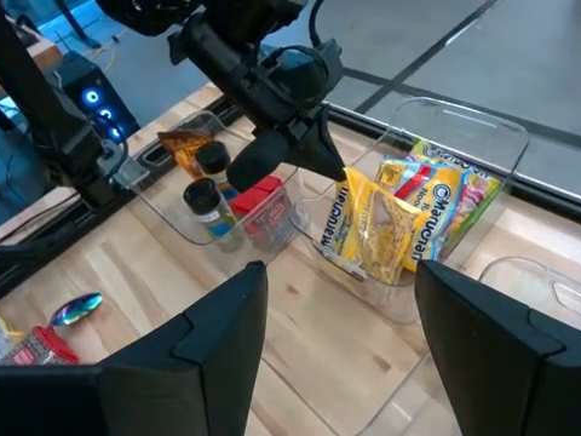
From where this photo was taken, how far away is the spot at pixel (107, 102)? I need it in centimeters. 224.7 cm.
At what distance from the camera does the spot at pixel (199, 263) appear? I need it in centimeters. 57.1 cm.
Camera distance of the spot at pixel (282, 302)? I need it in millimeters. 492 mm.
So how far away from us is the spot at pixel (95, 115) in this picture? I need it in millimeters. 2212 mm.
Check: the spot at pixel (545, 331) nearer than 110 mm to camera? Yes.
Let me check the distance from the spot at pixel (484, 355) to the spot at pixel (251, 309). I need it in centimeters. 4.9 cm.
